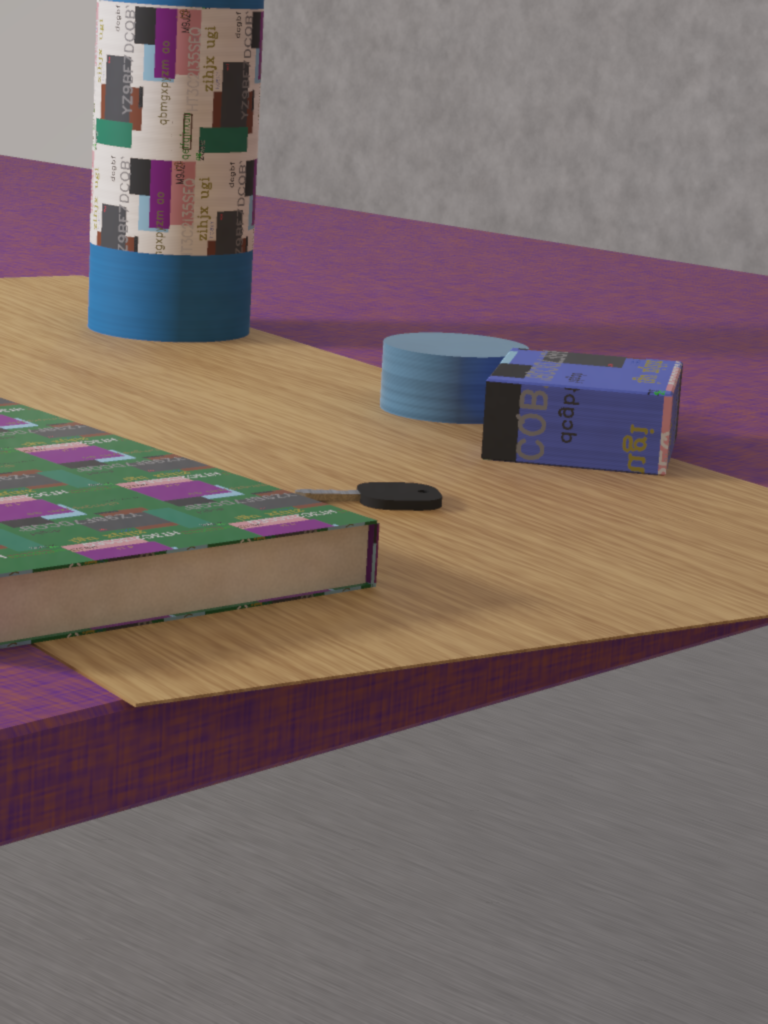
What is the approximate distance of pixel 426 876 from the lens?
2459 millimetres

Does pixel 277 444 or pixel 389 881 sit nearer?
pixel 277 444

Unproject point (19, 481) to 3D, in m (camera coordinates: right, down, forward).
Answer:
(-0.109, -0.009, 0.729)

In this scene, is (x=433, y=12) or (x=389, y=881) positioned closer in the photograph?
(x=389, y=881)

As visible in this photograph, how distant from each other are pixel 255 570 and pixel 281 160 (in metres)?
5.359

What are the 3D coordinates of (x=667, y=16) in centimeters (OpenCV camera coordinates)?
(57.6, -100.6, 495.8)

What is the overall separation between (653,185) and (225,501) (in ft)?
14.472

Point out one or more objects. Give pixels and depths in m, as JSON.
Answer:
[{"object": "key", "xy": [384, 496], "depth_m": 0.812}, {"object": "box", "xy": [582, 411], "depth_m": 0.885}]

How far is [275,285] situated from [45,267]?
0.421ft

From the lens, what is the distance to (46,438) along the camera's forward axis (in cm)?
79.2

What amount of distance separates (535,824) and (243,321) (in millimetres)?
1564

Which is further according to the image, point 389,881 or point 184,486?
point 389,881

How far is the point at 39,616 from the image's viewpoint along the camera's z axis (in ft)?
2.092

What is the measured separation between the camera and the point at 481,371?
0.958m

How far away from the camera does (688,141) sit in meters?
4.950

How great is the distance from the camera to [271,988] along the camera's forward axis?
7.140 ft

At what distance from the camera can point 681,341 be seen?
1207mm

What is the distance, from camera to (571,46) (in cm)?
517.4
